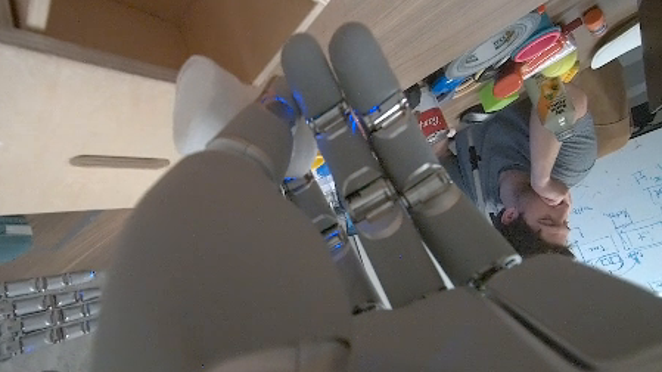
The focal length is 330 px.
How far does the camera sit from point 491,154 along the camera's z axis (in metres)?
1.331

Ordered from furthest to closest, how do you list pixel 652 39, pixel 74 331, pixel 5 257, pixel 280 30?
pixel 652 39, pixel 5 257, pixel 74 331, pixel 280 30

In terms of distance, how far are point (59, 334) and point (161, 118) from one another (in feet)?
1.143

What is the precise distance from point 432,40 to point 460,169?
109.1 cm

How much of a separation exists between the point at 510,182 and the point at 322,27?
1.175 meters

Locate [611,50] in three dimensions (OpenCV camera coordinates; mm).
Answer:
(677, -296, 984)

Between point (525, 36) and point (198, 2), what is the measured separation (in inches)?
22.36

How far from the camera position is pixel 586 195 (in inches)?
67.35

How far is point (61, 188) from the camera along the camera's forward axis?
0.184m

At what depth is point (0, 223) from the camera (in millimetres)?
374

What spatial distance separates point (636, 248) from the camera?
162.5cm

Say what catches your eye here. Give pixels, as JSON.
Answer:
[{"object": "white rolled bandage", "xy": [205, 107]}]

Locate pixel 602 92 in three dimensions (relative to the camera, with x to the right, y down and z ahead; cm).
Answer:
(93.7, -28.9, 138.4)

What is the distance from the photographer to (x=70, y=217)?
0.470 m

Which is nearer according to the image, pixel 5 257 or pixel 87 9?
pixel 87 9

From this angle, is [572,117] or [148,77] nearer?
[148,77]

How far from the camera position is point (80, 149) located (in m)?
0.159

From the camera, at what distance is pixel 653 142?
1637 mm
